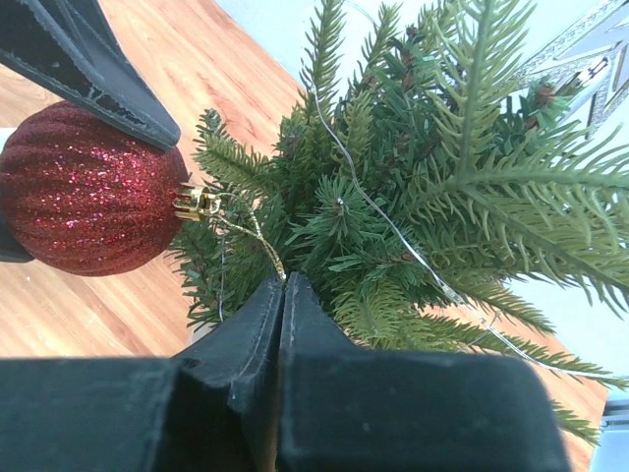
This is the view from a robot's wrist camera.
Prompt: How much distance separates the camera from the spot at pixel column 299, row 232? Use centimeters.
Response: 15.7 cm.

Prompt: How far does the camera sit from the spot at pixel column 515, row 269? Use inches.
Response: 5.1 in.

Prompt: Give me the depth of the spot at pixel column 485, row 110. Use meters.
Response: 0.110 m.

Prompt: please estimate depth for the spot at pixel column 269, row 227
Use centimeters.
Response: 16.4 cm.

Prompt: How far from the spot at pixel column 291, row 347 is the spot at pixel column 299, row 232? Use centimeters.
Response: 7.9 cm.

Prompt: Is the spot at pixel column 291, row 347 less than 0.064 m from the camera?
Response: No.

